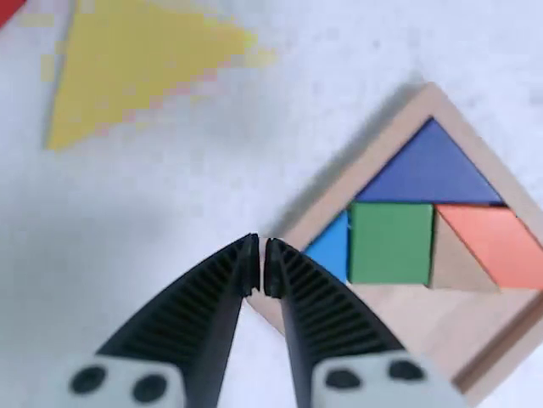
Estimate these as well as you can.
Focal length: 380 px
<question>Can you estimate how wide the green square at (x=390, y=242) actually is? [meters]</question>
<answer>I'd put it at 0.037 meters.</answer>
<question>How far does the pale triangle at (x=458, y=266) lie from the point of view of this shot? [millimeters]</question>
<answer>I'd say 169 millimeters.</answer>
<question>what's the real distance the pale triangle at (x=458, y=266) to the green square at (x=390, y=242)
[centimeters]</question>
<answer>Roughly 3.5 centimeters in a straight line.</answer>
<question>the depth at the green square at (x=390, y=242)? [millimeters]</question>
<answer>About 162 millimeters from the camera.</answer>
